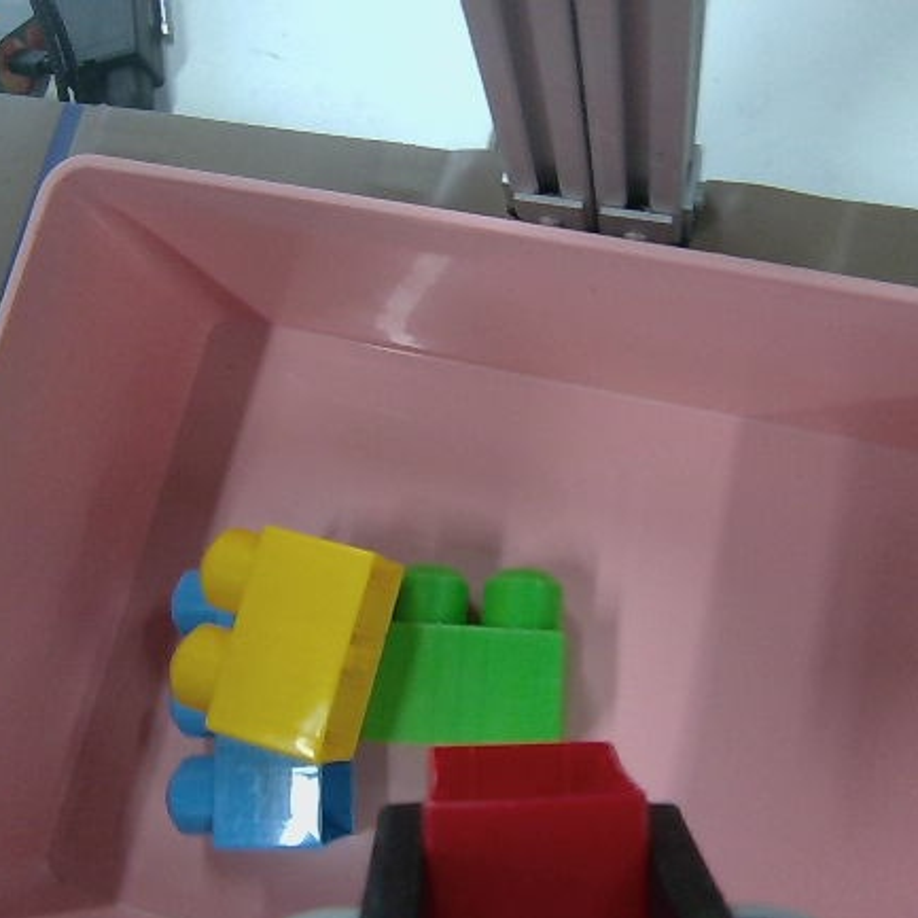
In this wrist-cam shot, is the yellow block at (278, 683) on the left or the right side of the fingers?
Left, I think.
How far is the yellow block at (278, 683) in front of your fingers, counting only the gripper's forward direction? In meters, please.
Roughly 0.126m ahead of the tips.
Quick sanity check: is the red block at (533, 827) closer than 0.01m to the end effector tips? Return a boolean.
False
